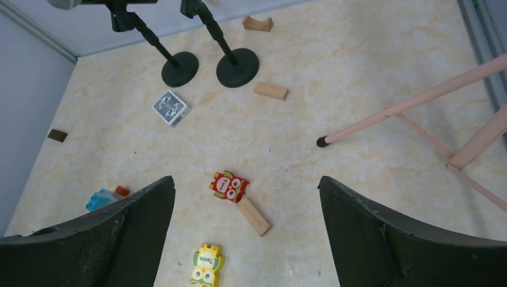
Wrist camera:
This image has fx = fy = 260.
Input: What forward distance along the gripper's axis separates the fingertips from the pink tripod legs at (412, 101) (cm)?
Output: 15.6 centimetres along the approach axis.
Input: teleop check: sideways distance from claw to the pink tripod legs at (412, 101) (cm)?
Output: Maybe 19.4 centimetres to the right.
